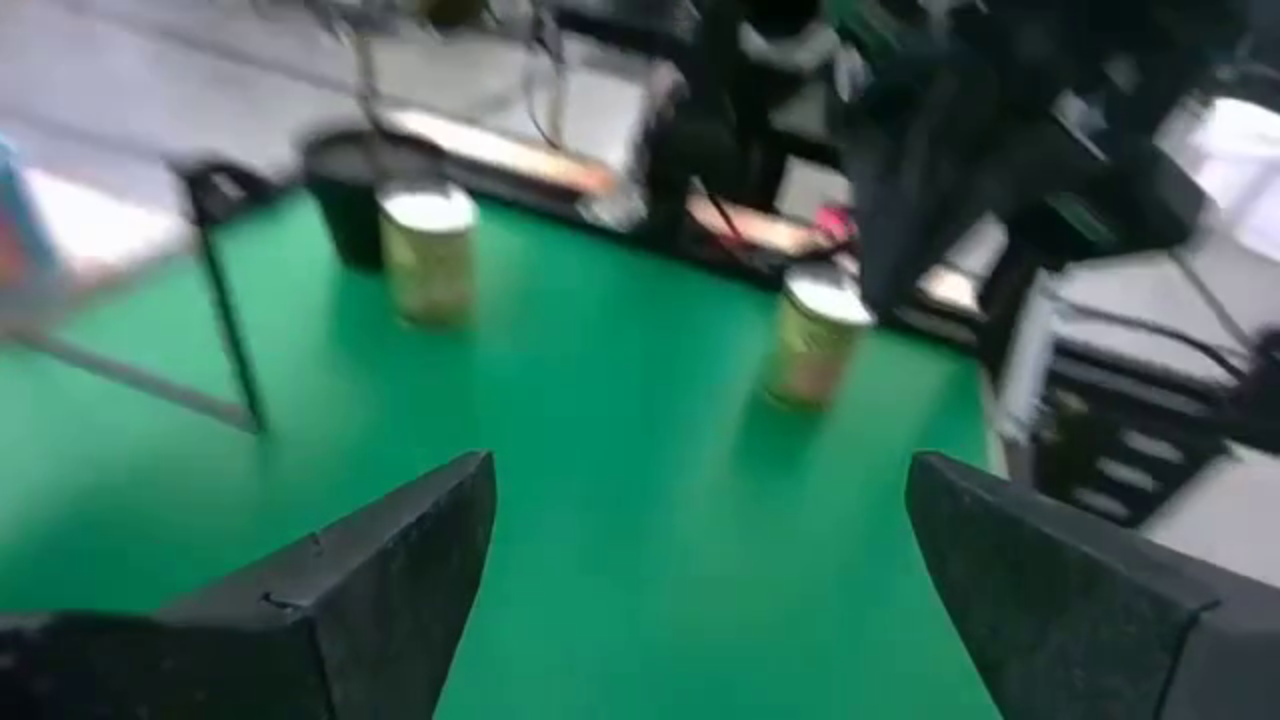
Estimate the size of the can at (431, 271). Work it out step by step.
Physical size ≈ 11.0 cm
Edges: (426, 185), (434, 321)
Apparent size = √((434 − 426)² + (321 − 185)²) = 136 px
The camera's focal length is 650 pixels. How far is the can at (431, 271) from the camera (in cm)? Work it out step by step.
Depth = focal length × physical size / apparent size = 650 × 11.0 / 136 = 52.6 cm
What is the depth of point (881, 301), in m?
0.214
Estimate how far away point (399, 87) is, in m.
3.313
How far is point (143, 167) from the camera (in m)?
2.316
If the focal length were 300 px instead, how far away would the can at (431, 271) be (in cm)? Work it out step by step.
Depth = focal length × physical size / apparent size = 300 × 11.0 / 136 = 24.3 cm
